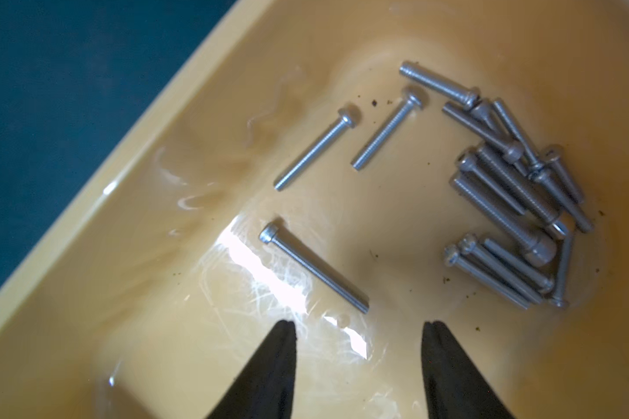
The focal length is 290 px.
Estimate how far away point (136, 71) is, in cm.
13.3
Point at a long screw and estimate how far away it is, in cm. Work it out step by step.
Location: (269, 236)
Edges: (264, 228), (366, 312)
Span in the image = √((366 - 264)² + (312 - 228)²) = 132 px
True span ≈ 5.9 cm
Depth = focal length × true span / span in the image = 290 × 5.9 / 132 = 13.0 cm
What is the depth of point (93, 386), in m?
0.135
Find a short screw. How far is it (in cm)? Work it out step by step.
Location: (345, 121)
Edges: (275, 188), (352, 112)
Span in the image = √((352 - 275)² + (188 - 112)²) = 108 px
True span ≈ 4.7 cm
Depth = focal length × true span / span in the image = 290 × 4.7 / 108 = 12.6 cm
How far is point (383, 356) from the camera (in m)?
0.137
